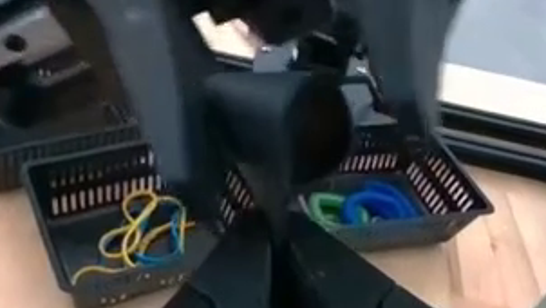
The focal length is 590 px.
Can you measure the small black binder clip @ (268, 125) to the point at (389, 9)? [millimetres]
28 millimetres
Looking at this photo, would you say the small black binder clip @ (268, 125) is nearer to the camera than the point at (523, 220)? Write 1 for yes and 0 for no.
1
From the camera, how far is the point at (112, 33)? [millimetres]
106 millimetres
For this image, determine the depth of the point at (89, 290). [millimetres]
351 millimetres
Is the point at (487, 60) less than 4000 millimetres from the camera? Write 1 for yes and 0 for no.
1
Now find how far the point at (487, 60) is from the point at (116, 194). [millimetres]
2443 millimetres
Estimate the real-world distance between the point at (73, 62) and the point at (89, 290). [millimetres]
219 millimetres
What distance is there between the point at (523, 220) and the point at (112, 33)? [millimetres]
522 millimetres
